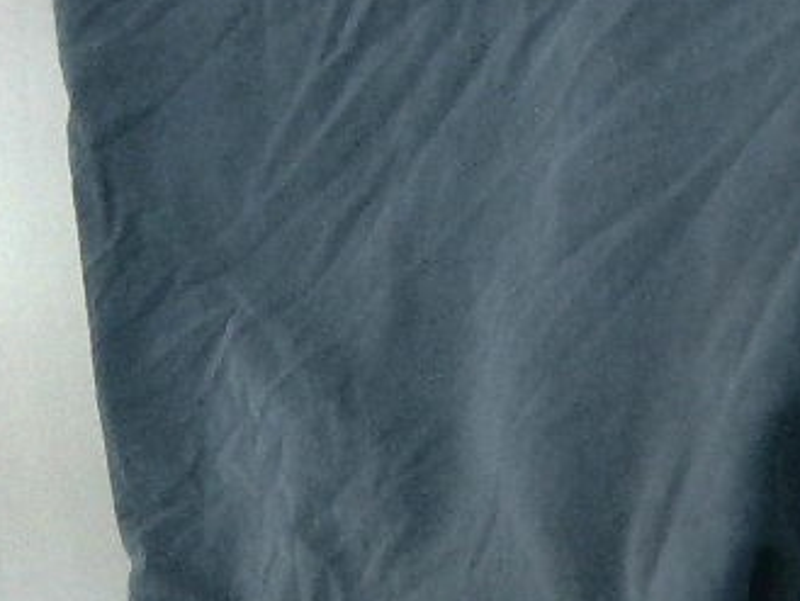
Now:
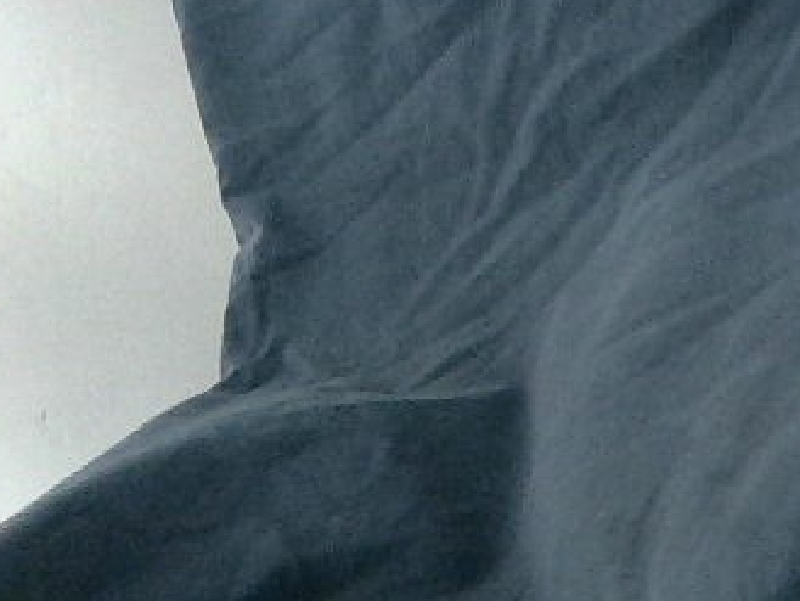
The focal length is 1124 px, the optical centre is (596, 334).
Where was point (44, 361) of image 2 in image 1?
out of view
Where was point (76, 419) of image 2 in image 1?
out of view
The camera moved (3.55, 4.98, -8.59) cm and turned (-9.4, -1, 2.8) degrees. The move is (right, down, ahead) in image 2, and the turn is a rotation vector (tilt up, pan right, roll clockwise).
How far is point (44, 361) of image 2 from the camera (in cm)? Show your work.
Match in image 1: out of view, so can't triangulate
Depth ≈ 49.4 cm
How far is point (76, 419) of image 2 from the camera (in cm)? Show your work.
Match in image 1: out of view, so can't triangulate
Depth ≈ 48.2 cm
